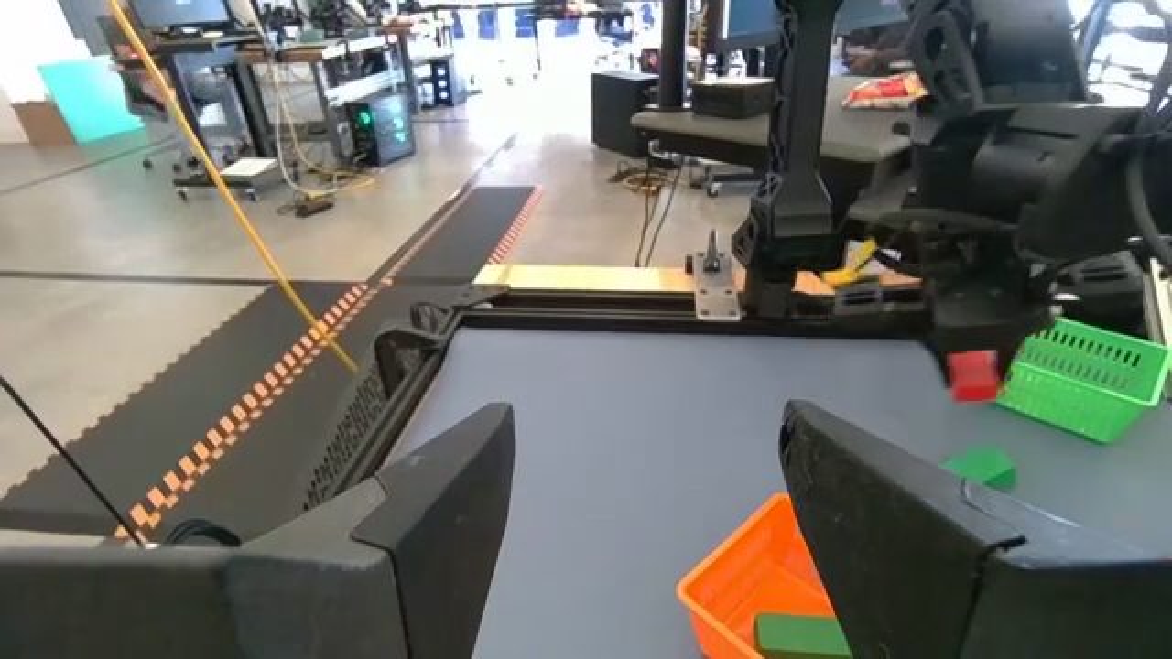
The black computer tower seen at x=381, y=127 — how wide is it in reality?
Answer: Roughly 0.454m.
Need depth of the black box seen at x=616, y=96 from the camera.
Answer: 4.166m, roughly.
